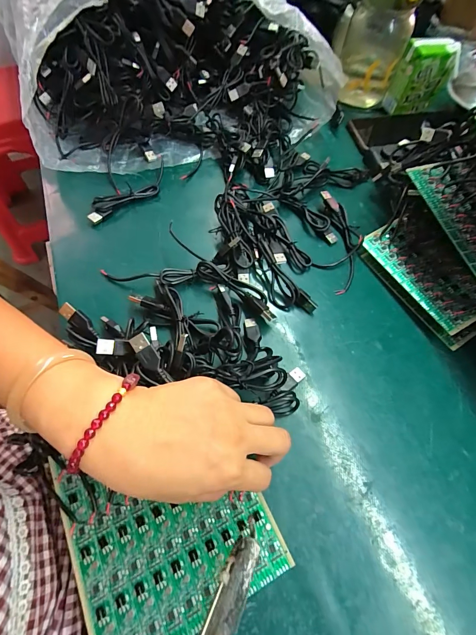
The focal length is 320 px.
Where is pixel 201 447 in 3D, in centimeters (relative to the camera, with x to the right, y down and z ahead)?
(-2.2, 7.9, 19.3)

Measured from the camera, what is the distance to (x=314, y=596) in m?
0.231

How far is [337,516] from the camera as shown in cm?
25.6

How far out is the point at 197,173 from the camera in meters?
0.435

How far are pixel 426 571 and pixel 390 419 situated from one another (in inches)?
4.42

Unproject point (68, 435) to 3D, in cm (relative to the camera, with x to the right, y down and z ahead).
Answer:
(-9.7, 6.8, 18.3)

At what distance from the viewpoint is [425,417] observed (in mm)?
296

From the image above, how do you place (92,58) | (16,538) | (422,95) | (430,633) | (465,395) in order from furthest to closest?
(422,95) → (92,58) → (465,395) → (16,538) → (430,633)

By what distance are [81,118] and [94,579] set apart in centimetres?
51.3

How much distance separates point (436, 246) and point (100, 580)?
435 millimetres

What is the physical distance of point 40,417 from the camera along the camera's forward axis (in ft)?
0.620

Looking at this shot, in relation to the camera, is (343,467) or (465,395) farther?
(465,395)

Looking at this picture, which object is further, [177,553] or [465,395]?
[465,395]

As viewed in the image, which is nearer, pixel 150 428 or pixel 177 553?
pixel 150 428

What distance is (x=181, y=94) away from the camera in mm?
481

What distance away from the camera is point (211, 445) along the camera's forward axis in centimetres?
19.5

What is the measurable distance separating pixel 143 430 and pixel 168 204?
0.303 m

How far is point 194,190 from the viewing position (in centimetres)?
42.1

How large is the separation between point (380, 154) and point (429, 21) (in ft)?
1.426

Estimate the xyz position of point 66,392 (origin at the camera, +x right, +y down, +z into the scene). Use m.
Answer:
(-0.104, 0.045, 0.193)

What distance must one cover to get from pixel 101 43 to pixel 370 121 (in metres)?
0.426

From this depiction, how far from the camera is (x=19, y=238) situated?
3.510 feet

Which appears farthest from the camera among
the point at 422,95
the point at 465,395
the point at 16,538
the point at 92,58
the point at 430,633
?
the point at 422,95
